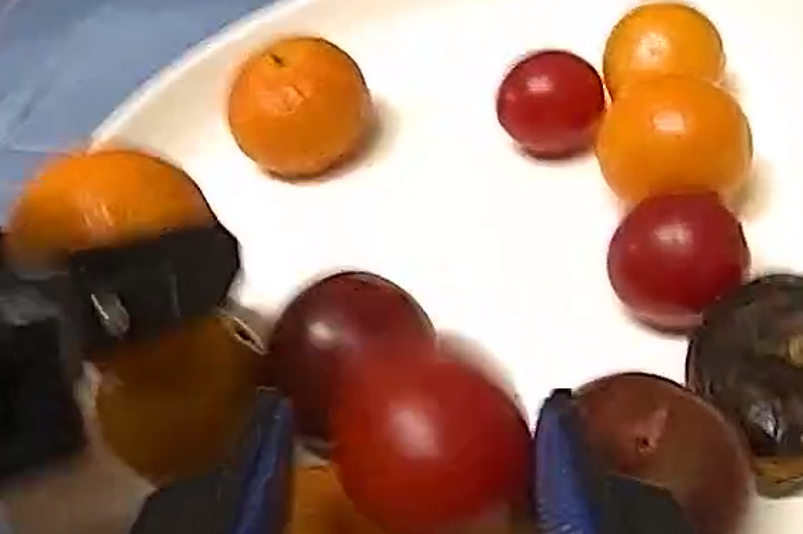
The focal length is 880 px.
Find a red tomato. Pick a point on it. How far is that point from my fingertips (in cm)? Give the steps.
Where the fingertips would meet: at (424, 434), depth ~ 12.9 cm
Red tomato: at (550, 100), depth ~ 23.9 cm
Ahead = object depth - fingertip depth = 23.9 - 12.9 = 11.0 cm
Right of the fingertips ~ 3.6 cm
Down from the fingertips ~ -6.2 cm
Total distance = sqrt(ahead**2 + right**2 + down**2) = sqrt(11.0**2 + 3.6**2 + (-6.2)**2) = 13.1 cm
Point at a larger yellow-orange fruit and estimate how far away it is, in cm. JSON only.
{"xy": [90, 196], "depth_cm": 14.9}
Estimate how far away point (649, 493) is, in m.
0.10
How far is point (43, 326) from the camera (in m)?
0.09
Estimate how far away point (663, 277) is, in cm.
18.7
